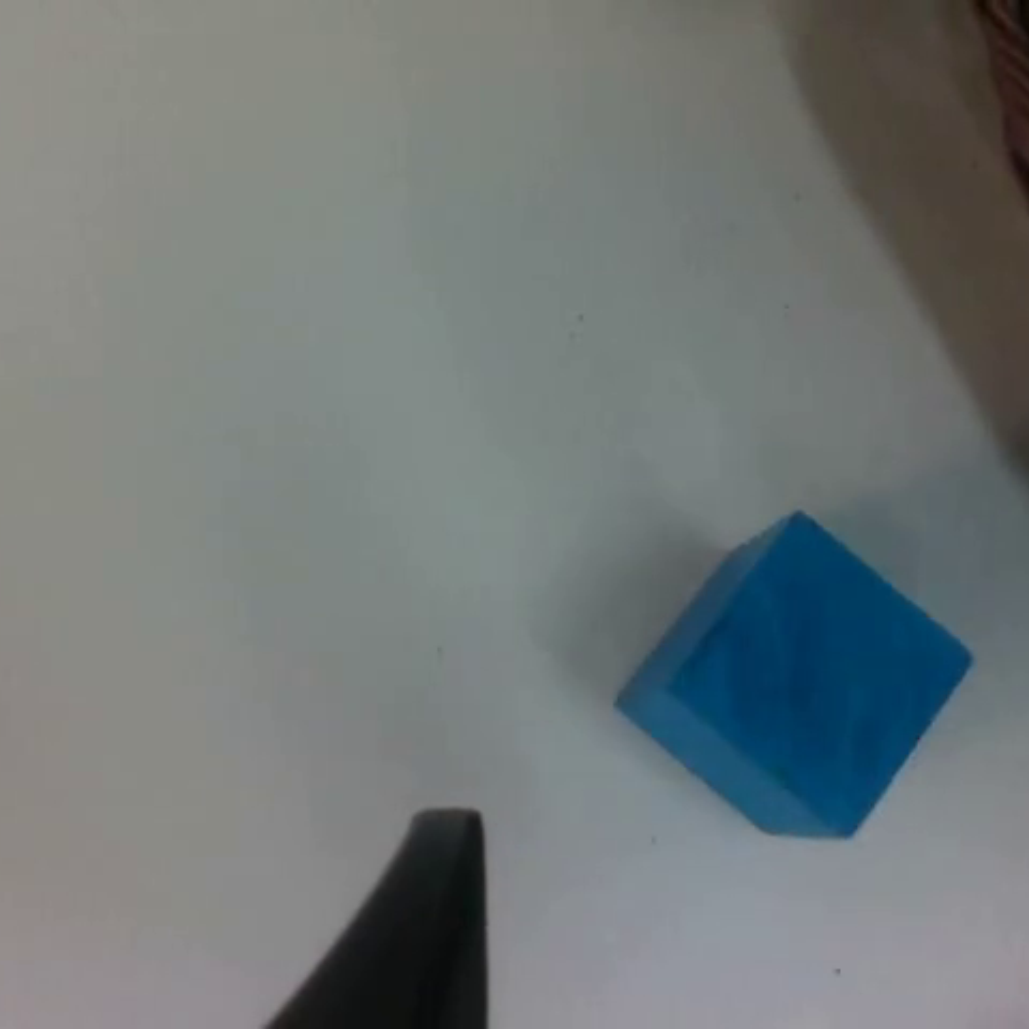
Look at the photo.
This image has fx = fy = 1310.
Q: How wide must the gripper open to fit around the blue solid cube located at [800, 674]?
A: Approx. 6.2 centimetres.
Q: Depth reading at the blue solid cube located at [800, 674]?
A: Approx. 27.7 centimetres.
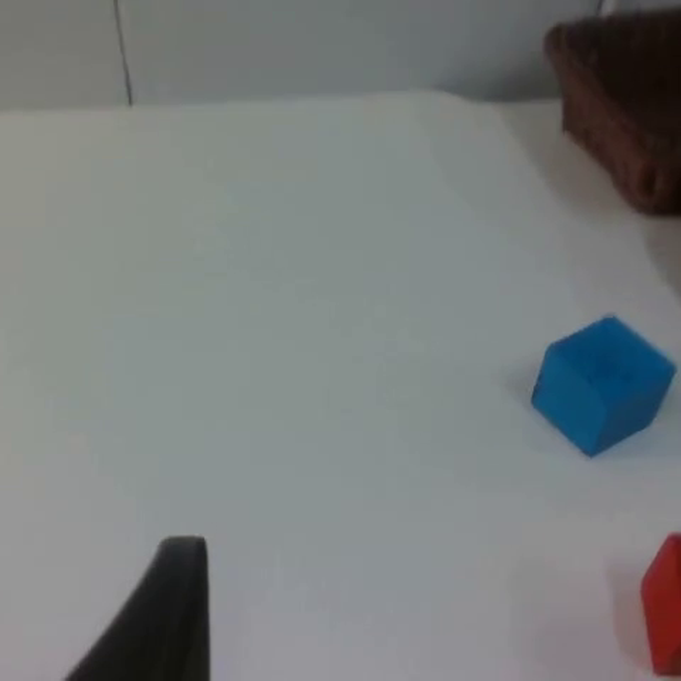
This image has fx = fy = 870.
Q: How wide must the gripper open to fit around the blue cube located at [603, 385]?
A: Approx. 7.2 centimetres.
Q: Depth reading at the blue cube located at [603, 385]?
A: Approx. 47.6 centimetres.
